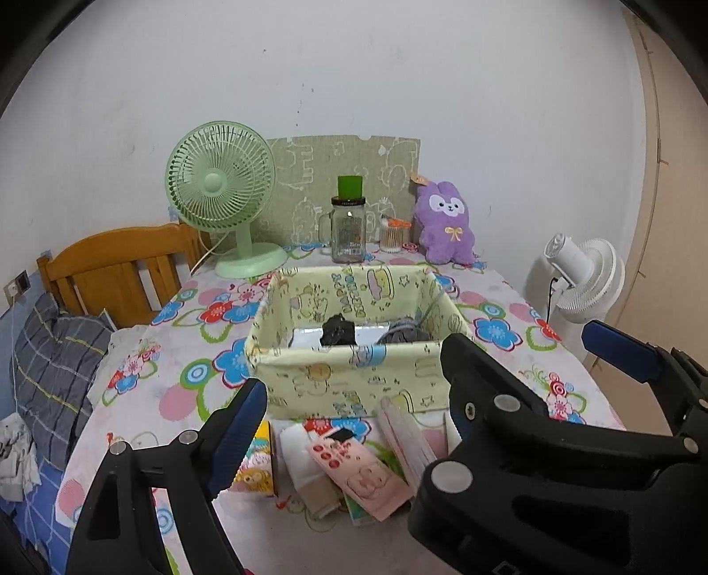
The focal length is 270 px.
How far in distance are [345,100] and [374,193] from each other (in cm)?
25.4

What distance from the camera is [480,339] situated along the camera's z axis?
36.5 centimetres

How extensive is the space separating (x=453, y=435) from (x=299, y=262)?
47.5 cm

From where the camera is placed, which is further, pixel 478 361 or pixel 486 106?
pixel 486 106

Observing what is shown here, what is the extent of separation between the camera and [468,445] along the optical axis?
5.1 cm

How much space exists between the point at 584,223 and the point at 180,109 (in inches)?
52.56

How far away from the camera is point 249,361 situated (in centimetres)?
19.9

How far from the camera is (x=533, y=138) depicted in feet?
1.83

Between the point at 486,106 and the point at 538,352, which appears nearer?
the point at 538,352

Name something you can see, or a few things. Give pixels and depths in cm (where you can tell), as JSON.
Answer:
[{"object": "glass jar", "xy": [348, 229]}, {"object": "wooden chair", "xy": [119, 270]}, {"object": "pink card", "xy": [358, 471], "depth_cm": 18.5}, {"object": "purple plush bunny", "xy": [444, 229], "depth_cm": 56.7}, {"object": "pale yellow fabric basket", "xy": [354, 380], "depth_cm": 22.4}, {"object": "green fan", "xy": [221, 185], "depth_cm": 38.7}]

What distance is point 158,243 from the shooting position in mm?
602

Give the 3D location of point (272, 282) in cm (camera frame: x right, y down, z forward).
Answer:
(-9.6, -3.0, 29.7)

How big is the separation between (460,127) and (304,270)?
1.913ft

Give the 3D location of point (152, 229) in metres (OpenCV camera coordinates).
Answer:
(-0.571, -0.223, 0.579)

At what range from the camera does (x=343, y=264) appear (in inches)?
22.97

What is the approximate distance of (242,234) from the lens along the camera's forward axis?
1.780 ft

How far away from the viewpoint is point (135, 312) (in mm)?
711

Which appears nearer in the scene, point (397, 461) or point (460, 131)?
point (397, 461)
